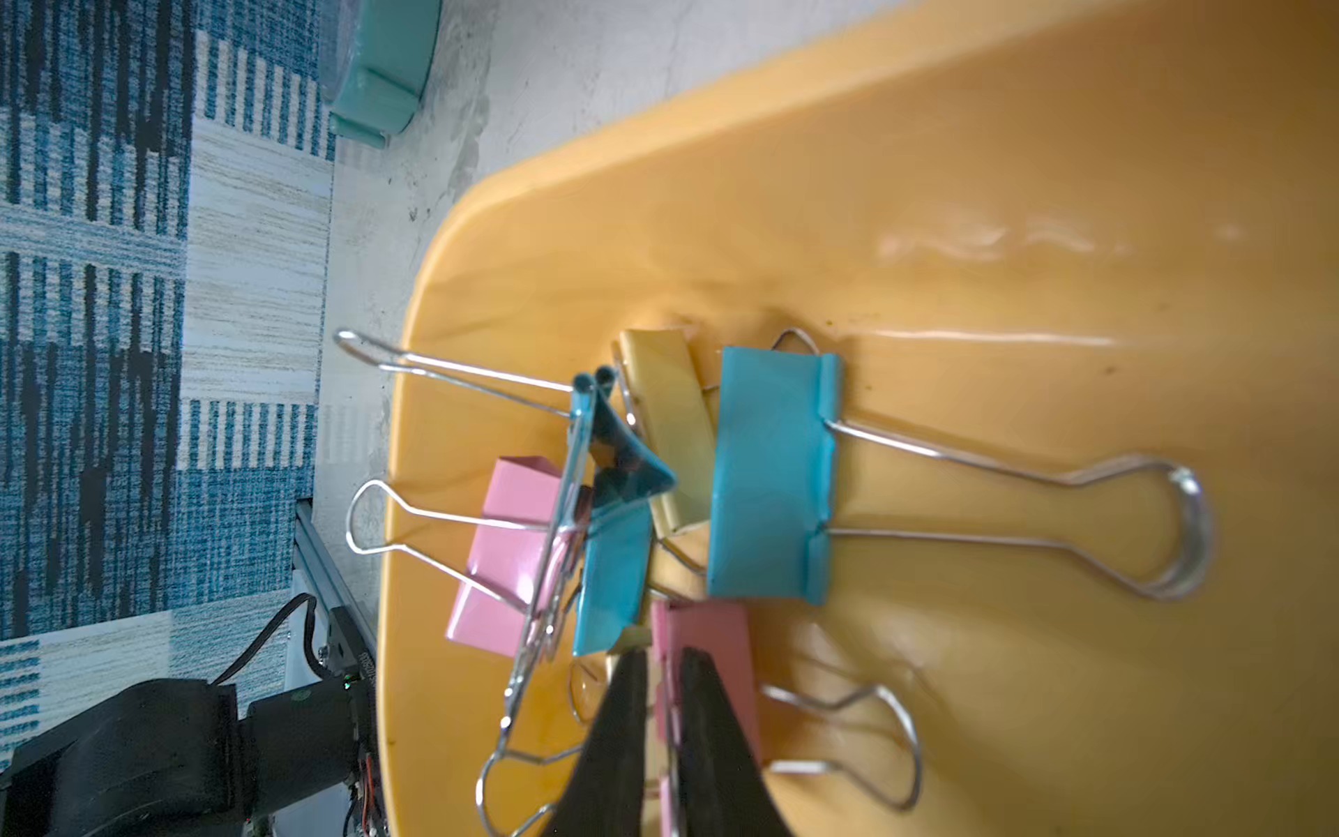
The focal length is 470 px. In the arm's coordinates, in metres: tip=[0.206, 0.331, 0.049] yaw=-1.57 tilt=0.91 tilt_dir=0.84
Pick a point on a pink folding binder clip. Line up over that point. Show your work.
Pink folding binder clip: pixel (705, 631)
Where the gripper would land: (724, 654)
Offset right in the picture ≈ 0.001 m
Offset up in the picture ≈ 0.007 m
Picture right, in the arm's axes = (cos(yaw), sin(yaw)) = (cos(-1.57), sin(-1.57)) = (0.001, -1.000)
Picture up, in the arm's axes = (-sin(yaw), cos(yaw)) = (1.000, 0.001)
Move = offset right * picture right + offset up * picture up = 0.001 * (0.001, -1.000) + 0.007 * (1.000, 0.001) = (0.007, -0.001) m
Goal = tip + move = (0.206, 0.331) + (0.007, -0.001) = (0.213, 0.330) m
Length of the move = sqrt(0.007^2 + (-0.001)^2) = 0.007 m
Lined up before moving (within 0.02 m)? 0.007 < 0.02, so yes
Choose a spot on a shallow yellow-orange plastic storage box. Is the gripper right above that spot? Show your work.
Shallow yellow-orange plastic storage box: pixel (941, 182)
Where the gripper would land: (724, 654)
Offset right in the picture ≈ 0.055 m
Offset up in the picture ≈ 0.072 m
Picture right, in the arm's axes = (cos(yaw), sin(yaw)) = (cos(-1.57), sin(-1.57)) = (0.001, -1.000)
Picture up, in the arm's axes = (-sin(yaw), cos(yaw)) = (1.000, 0.001)
Move = offset right * picture right + offset up * picture up = 0.055 * (0.001, -1.000) + 0.072 * (1.000, 0.001) = (0.072, -0.055) m
Goal = tip + move = (0.206, 0.331) + (0.072, -0.055) = (0.278, 0.276) m
Length of the move = sqrt(0.072^2 + (-0.055)^2) = 0.091 m
Lined up (within 0.02 m)? 0.091 >= 0.02, so no
